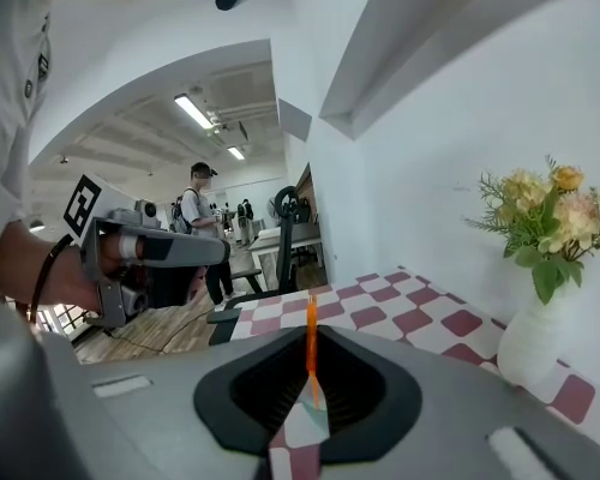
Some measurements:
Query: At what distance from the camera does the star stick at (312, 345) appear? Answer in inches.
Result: 4.1 in.
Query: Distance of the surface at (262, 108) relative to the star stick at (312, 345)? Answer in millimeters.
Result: 3577 mm.
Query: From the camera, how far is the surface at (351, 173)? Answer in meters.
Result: 0.869 m.
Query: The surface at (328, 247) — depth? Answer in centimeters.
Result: 109.5 cm.
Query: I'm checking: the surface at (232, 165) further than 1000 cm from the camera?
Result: Nope.
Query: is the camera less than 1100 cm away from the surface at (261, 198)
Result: Yep.
